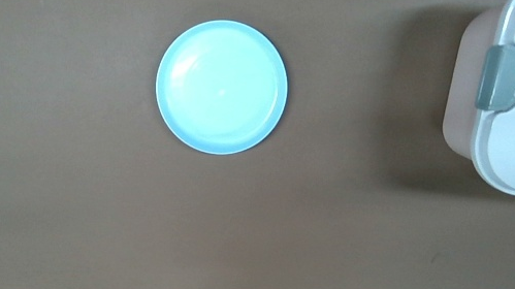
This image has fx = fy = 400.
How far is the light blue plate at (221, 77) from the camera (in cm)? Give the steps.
True size ≈ 18.6 cm
Edge pixels: (221, 21), (221, 154)
Size in pixels = 154 - 21 = 133 px
Distance from the camera = focal length * true size / size in pixels = 400 * 18.6 / 133 = 55.9 cm
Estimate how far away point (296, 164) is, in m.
0.598
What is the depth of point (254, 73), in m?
0.567
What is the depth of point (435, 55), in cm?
54.7
